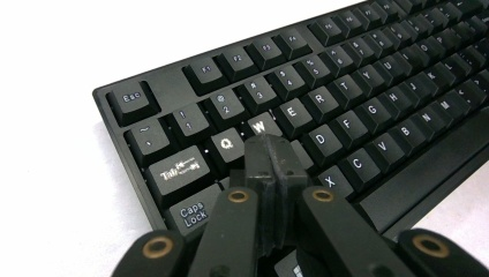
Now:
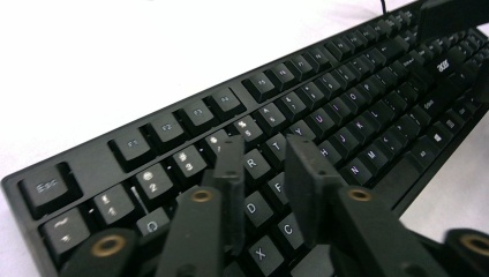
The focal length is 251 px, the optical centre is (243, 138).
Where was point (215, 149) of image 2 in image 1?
[283, 82]
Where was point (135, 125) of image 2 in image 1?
[208, 54]
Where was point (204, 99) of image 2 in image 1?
[273, 38]
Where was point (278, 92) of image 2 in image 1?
[344, 39]
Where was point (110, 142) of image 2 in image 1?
[184, 68]
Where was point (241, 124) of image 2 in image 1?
[309, 62]
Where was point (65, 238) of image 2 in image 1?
[148, 143]
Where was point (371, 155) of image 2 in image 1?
[445, 105]
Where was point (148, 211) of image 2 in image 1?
[221, 129]
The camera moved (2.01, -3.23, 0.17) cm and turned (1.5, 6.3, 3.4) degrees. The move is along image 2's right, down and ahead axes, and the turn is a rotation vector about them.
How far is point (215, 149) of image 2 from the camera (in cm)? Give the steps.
Same point in image 1: (283, 82)
Lens distortion: small
With the camera's turn undone = (283, 82) rotated by (-1.5, -6.3, -3.4) degrees = (252, 88)
Parallax in y = 88 − 149 = -61 px
Pixels from centre = 88 − 138 = -50 px
Depth = (focal length × move down − pixels from centre × move ahead) ÷ parallax = (251 × (-3.23) − (-50) × 0.17) ÷ (-61) = (-810.73 − (-8.5)) ÷ (-61) = -802.23 ÷ (-61) = 13.2 cm
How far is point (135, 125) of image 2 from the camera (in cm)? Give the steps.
Same point in image 1: (208, 54)
Lens distortion: small
With the camera's turn undone = (208, 54) rotated by (-1.5, -6.3, -3.4) degrees = (175, 63)
Parallax in y = 63 − 125 = -62 px
Pixels from centre = 63 − 138 = -75 px
Depth = (focal length × move down − pixels from centre × move ahead) ÷ parallax = (251 × (-3.23) − (-75) × 0.17) ÷ (-62) = (-810.73 − (-12.75)) ÷ (-62) = -797.98 ÷ (-62) = 12.9 cm
